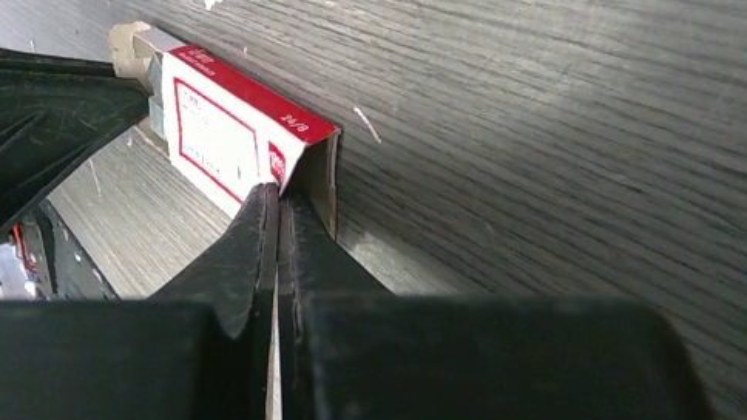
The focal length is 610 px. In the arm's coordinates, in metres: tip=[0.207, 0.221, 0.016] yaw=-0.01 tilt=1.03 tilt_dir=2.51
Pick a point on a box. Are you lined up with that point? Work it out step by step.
Box: pixel (232, 135)
Where the gripper would land, going straight down: (309, 189)
Gap right in the picture ≈ -0.019 m
Gap up in the picture ≈ 0.012 m
Picture right, in the arm's axes = (cos(yaw), sin(yaw)) = (cos(-0.01), sin(-0.01)) = (1.000, -0.010)
Picture up, in the arm's axes = (-sin(yaw), cos(yaw)) = (0.010, 1.000)
Move = gap right × picture right + gap up × picture up = -0.019 × (1.000, -0.010) + 0.012 × (0.010, 1.000) = (-0.019, 0.012) m
Goal = tip + move = (0.207, 0.221) + (-0.019, 0.012) = (0.188, 0.233) m
Length of the move = √((-0.019)² + 0.012²) = 0.022 m
Lined up (within 0.02 m)? 0.022 ≥ 0.02, so no
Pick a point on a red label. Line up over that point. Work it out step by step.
Red label: pixel (307, 127)
Where the gripper would land, going straight down: (309, 189)
Gap right in the picture ≈ 0.007 m
Gap up in the picture ≈ 0.020 m
Picture right, in the arm's axes = (cos(yaw), sin(yaw)) = (cos(-0.01), sin(-0.01)) = (1.000, -0.010)
Picture up, in the arm's axes = (-sin(yaw), cos(yaw)) = (0.010, 1.000)
Move = gap right × picture right + gap up × picture up = 0.007 × (1.000, -0.010) + 0.020 × (0.010, 1.000) = (0.007, 0.020) m
Goal = tip + move = (0.207, 0.221) + (0.007, 0.020) = (0.214, 0.241) m
Length of the move = √(0.007² + 0.020²) = 0.021 m
Lined up already (within 0.02 m)? 0.021 ≥ 0.02, so no
